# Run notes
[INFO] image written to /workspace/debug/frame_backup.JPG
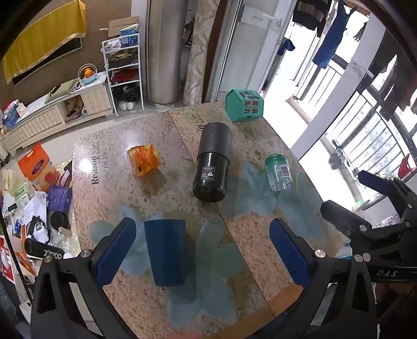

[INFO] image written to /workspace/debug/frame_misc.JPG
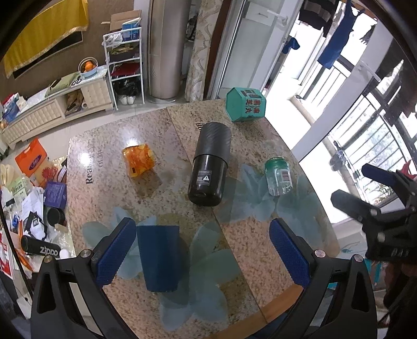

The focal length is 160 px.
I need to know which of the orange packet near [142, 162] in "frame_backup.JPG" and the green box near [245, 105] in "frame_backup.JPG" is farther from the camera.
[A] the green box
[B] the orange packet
A
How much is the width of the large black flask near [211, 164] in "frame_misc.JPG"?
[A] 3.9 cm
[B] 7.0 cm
B
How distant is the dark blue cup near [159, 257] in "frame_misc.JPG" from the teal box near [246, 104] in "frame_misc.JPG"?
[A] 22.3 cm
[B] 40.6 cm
B
